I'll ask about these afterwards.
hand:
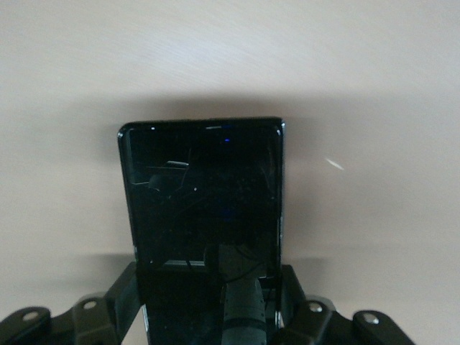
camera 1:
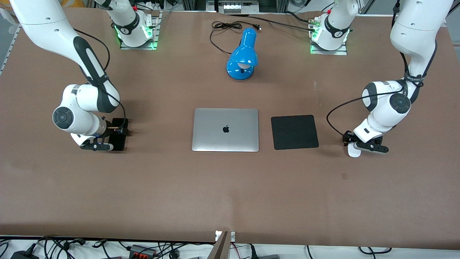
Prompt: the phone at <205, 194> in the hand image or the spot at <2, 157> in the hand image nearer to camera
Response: phone at <205, 194> in the hand image

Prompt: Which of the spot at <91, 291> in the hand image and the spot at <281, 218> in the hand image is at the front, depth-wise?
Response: spot at <281, 218> in the hand image

